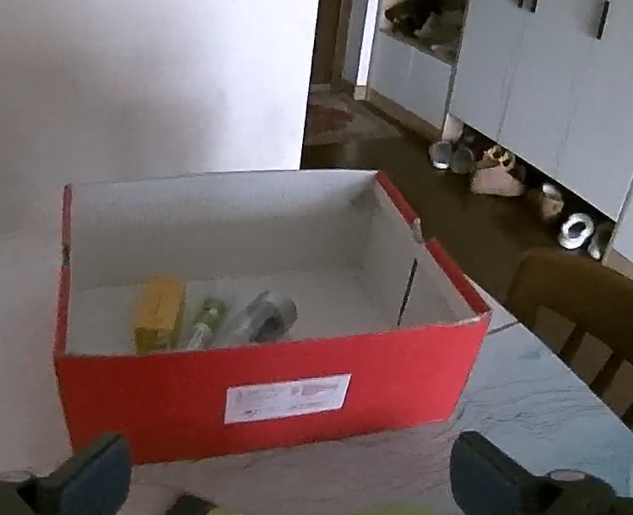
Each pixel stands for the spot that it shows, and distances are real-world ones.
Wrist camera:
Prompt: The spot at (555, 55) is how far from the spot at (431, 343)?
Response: ~2.02 meters

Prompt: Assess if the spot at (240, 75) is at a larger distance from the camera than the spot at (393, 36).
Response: no

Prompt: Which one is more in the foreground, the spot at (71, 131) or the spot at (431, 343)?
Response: the spot at (431, 343)

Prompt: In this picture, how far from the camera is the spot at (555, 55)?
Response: ~2.08 meters

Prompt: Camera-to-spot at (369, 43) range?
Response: ~3.00 meters

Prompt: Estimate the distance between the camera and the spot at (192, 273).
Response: ~0.55 meters

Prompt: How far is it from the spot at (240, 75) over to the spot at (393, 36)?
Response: ~1.77 meters

